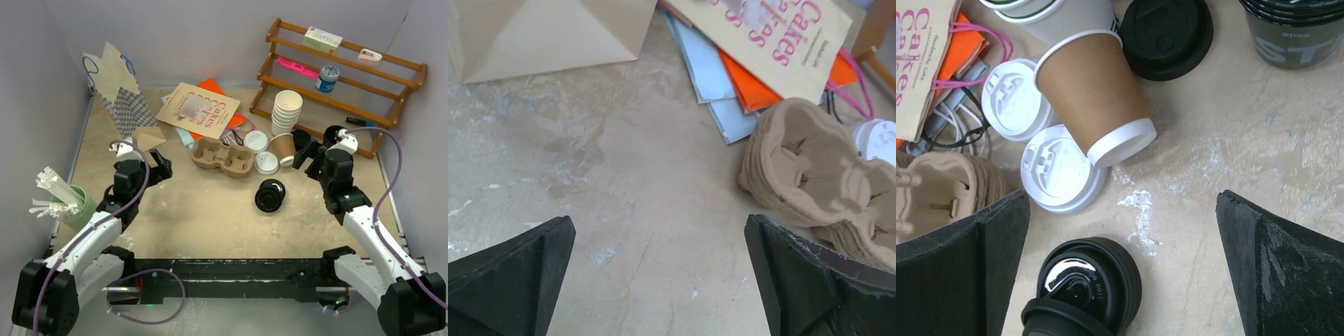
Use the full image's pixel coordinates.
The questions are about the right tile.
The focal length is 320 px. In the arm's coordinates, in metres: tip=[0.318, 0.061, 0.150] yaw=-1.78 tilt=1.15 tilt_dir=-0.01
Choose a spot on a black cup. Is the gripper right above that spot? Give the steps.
Black cup: pixel (1295, 41)
Where the gripper would land: (1190, 212)
Gap right in the picture ~ 0.087 m
Gap up in the picture ~ 0.103 m
Picture right, in the arm's axes = (cos(yaw), sin(yaw)) = (cos(-1.78), sin(-1.78)) = (-0.208, -0.978)
Picture up, in the arm's axes = (-sin(yaw), cos(yaw)) = (0.978, -0.208)
Move = gap right * picture right + gap up * picture up = 0.087 * (-0.208, -0.978) + 0.103 * (0.978, -0.208) = (0.083, -0.107) m
New position = tip + move = (0.318, 0.061) + (0.083, -0.107) = (0.401, -0.046) m
Length of the move = sqrt(0.083**2 + (-0.107)**2) = 0.135 m
Lined up (within 0.02 m)? 0.135 >= 0.02, so no
